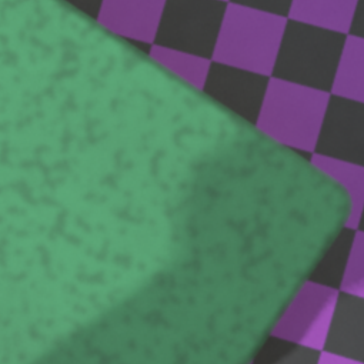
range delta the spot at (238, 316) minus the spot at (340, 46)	-4.2 centimeters
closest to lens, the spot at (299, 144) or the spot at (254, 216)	the spot at (254, 216)
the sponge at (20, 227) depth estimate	7.0 centimeters
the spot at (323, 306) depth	10.7 centimeters
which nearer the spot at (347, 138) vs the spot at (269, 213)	the spot at (269, 213)
